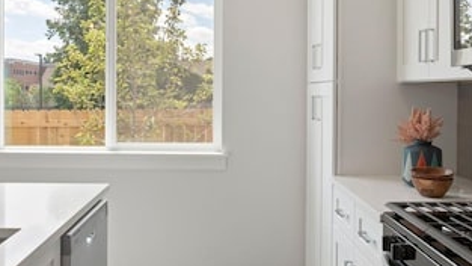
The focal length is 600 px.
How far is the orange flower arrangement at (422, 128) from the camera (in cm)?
248.0
